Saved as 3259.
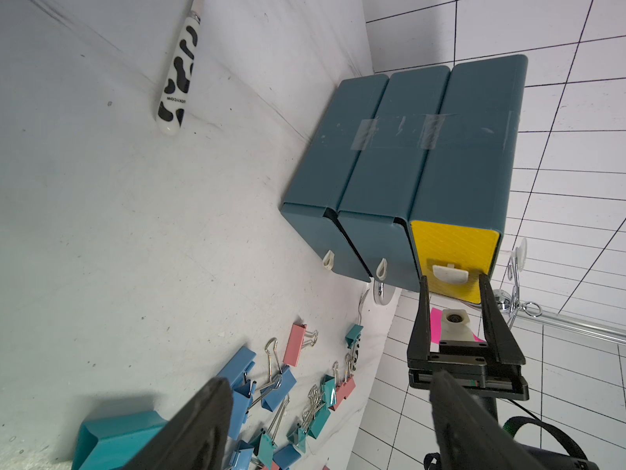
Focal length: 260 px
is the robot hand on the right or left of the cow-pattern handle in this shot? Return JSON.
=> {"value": "right"}
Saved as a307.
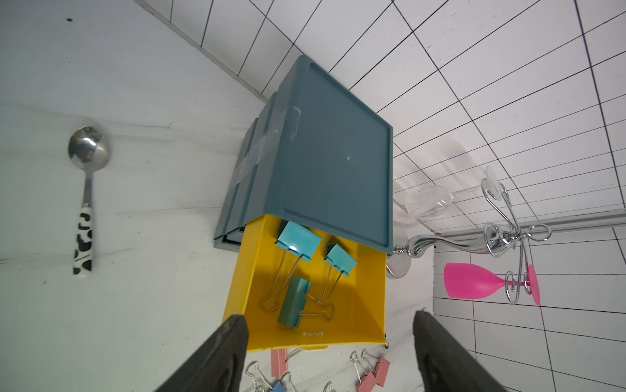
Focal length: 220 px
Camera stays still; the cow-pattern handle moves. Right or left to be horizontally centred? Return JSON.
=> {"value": "right"}
